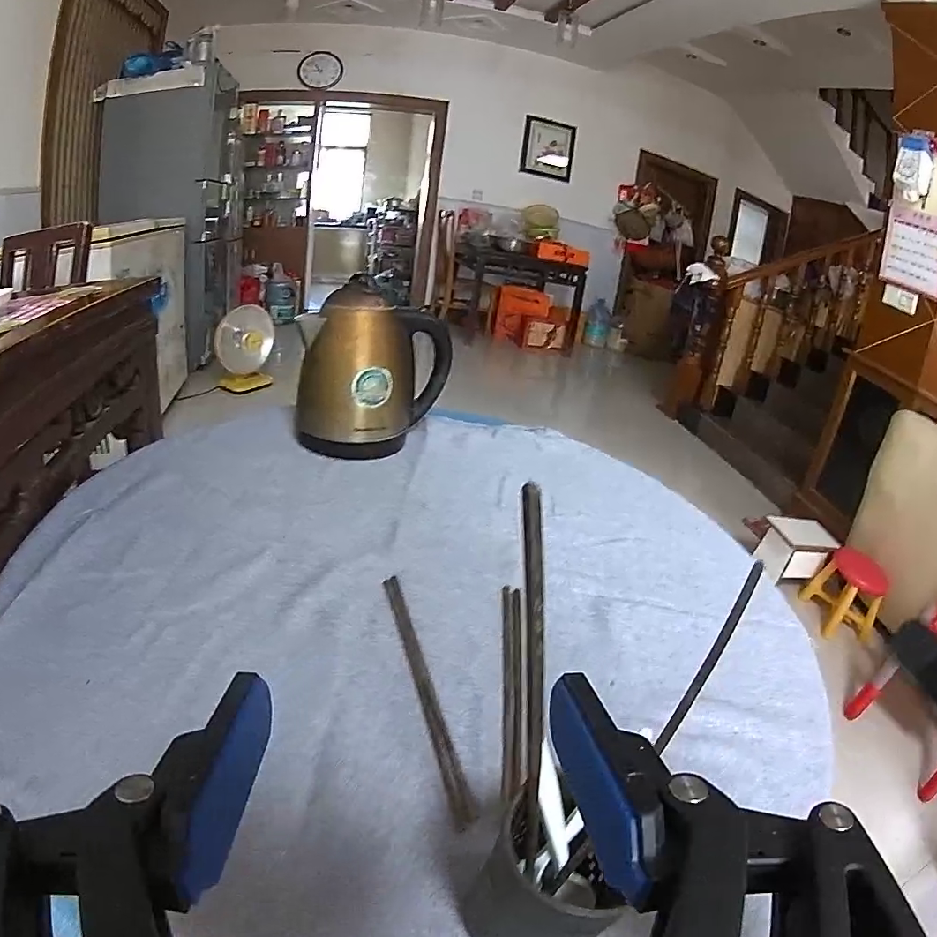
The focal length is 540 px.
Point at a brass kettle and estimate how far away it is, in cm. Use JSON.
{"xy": [355, 409], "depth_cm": 66.2}
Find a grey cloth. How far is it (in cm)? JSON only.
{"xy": [218, 553], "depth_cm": 50.5}
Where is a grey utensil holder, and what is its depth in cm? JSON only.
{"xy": [527, 927], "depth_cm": 19.2}
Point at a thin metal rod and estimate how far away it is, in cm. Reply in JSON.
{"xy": [458, 792], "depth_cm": 32.4}
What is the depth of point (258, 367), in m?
2.497
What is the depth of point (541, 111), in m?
3.429
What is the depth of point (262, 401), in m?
2.423
